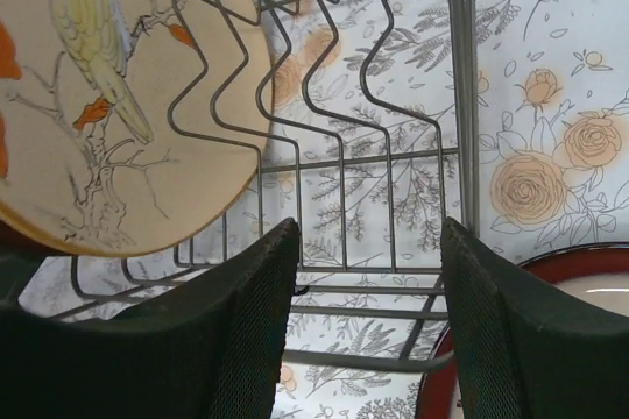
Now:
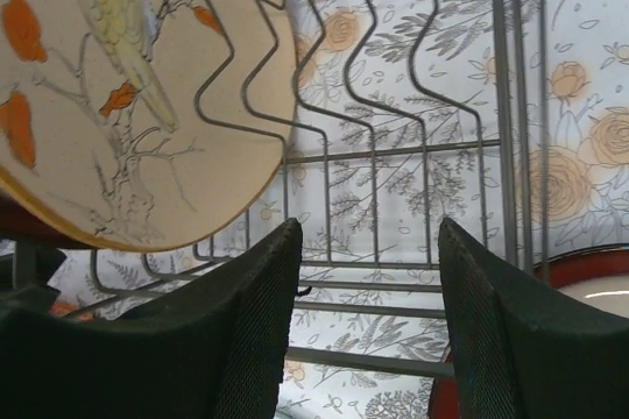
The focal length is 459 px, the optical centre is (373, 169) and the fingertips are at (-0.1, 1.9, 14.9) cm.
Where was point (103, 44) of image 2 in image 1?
[77, 62]
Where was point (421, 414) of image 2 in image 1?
out of view
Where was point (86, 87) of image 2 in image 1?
[60, 102]
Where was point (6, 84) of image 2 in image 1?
out of view
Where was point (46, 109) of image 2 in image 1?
[19, 123]
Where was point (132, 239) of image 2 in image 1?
[102, 245]
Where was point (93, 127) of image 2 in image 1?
[67, 139]
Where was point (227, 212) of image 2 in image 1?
[200, 219]
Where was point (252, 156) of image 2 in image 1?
[226, 166]
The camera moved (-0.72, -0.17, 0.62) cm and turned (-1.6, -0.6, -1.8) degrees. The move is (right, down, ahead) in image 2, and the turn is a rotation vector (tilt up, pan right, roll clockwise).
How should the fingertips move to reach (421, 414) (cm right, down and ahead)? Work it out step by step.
In image 1: out of view, so can't triangulate
Estimated depth ≈ 25.7 cm
Right of the camera ≈ 2.7 cm
Down from the camera ≈ 13.9 cm
From the fingertips = (right, down, depth) - fingertips = (2.7, 13.9, 25.7) - (-0.1, 1.9, 14.9) = (2.8, 12.0, 10.8) cm
Between the fingers? no
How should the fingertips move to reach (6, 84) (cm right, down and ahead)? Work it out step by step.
In image 1: out of view, so can't triangulate
Estimated depth ≈ 16.4 cm
Right of the camera ≈ -13.3 cm
Down from the camera ≈ -3.1 cm
From the fingertips = (right, down, depth) - fingertips = (-13.3, -3.1, 16.4) - (-0.1, 1.9, 14.9) = (-13.2, -5.0, 1.5) cm
Between the fingers? no
